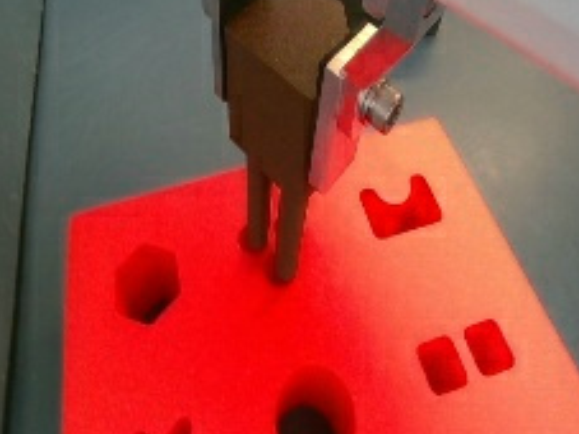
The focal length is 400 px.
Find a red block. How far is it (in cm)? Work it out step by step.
Pixel: (169, 322)
Edges: (67, 322), (549, 322)
Size in pixels = 549 − 67 = 482 px
True size ≈ 23.5 cm
Depth = focal length × true size ÷ size in pixels = 400 × 23.5 ÷ 482 = 19.5 cm
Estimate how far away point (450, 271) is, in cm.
20.5
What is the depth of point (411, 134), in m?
0.249
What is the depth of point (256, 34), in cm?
13.0
